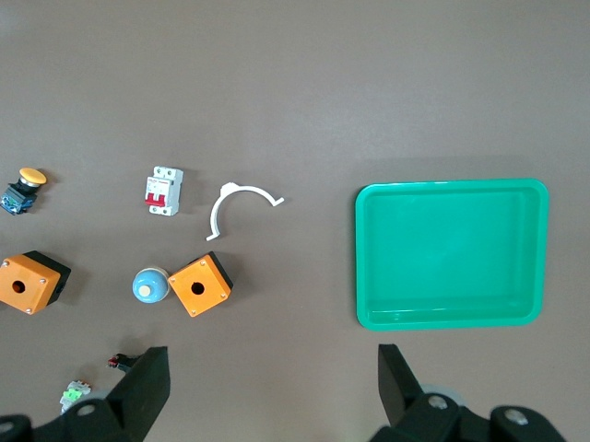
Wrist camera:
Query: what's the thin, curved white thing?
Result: it's a curved white plastic piece that looks like a hook or handle.
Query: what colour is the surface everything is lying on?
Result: the surface is a plain grey.
Query: What's the spatial distance between the spot at pixel <218, 144> and the green tray near <452, 255>, in inches? A rough figure will do.
Result: about 18 in
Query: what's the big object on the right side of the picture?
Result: it's an empty green plastic tray.
Query: What's the range from the camera to the green tray near <452, 255>, in inches? A rough figure will do.
Result: about 25 in
